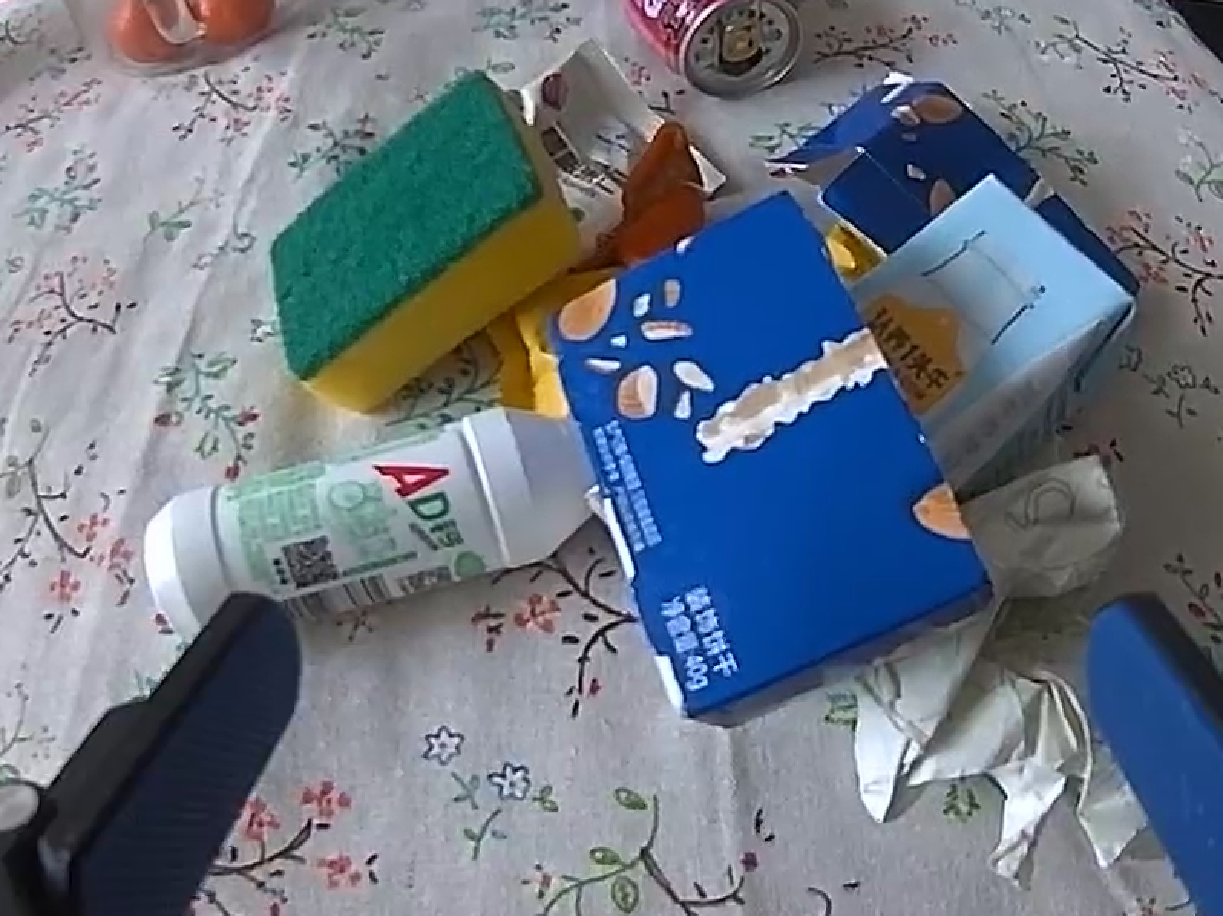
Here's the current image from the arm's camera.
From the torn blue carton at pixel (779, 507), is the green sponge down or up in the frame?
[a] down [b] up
[b] up
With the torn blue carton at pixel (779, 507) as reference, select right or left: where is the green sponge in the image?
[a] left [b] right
[a] left
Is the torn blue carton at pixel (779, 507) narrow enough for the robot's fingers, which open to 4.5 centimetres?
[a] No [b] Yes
[a] No
